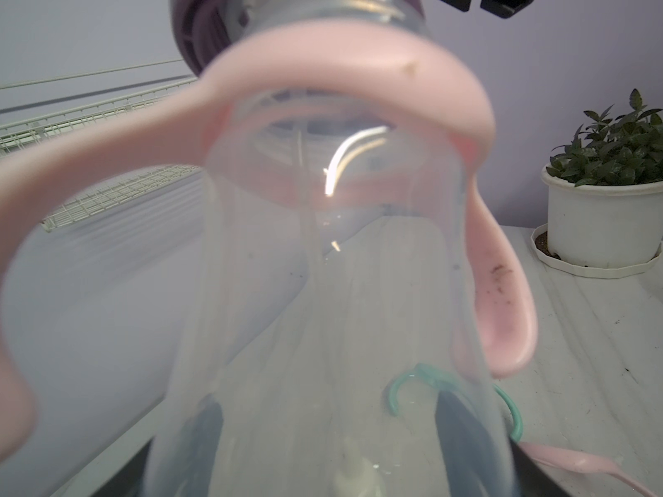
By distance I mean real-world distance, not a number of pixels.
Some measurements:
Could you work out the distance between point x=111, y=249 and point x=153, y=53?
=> About 0.275 m apart.
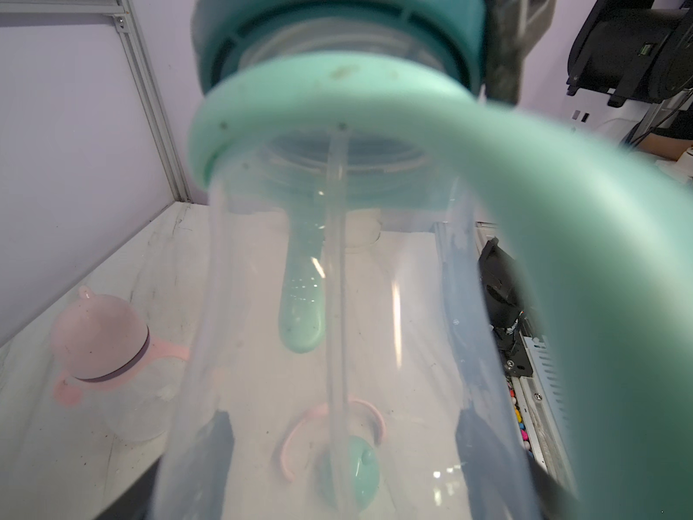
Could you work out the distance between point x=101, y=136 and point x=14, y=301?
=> About 0.318 m apart.
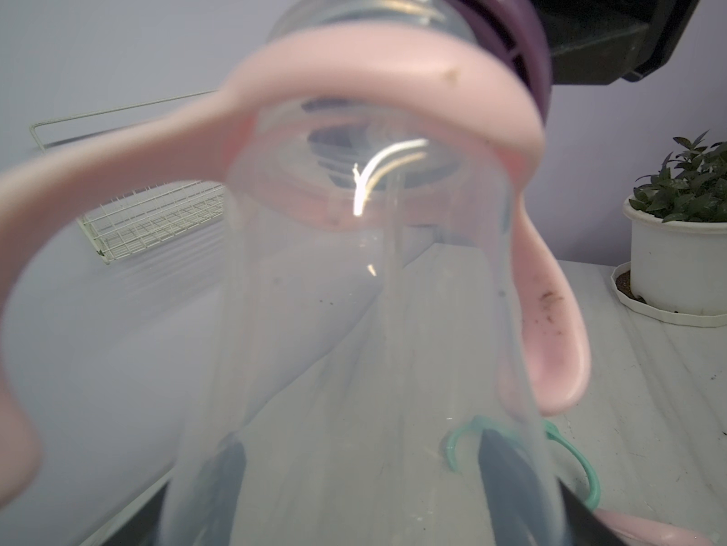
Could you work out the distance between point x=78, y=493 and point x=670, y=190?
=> About 0.878 m apart.
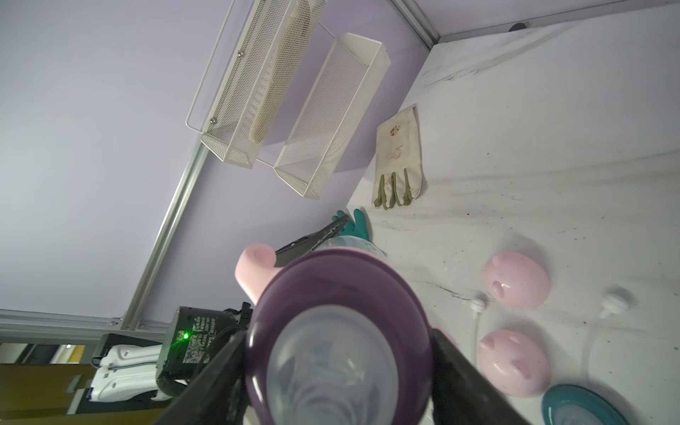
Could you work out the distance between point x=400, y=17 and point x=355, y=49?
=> About 0.182 m apart.
